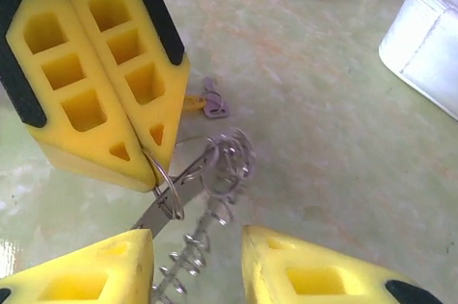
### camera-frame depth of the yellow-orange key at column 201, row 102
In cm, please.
Its depth is about 35.5 cm.

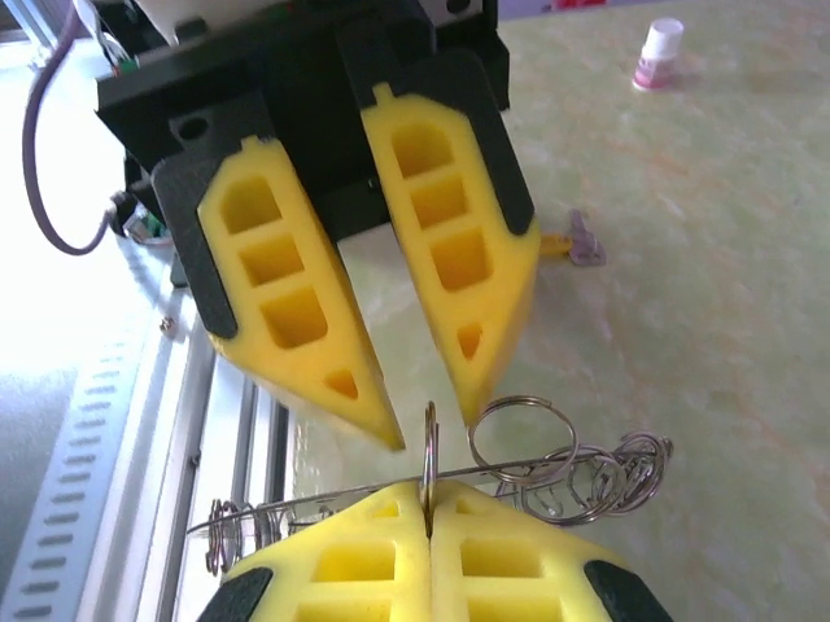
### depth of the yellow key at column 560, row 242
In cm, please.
Its depth is about 34.7 cm.

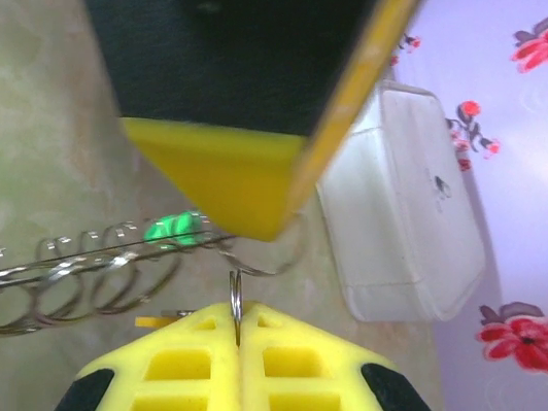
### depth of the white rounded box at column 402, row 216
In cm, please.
Its depth is about 39.0 cm.

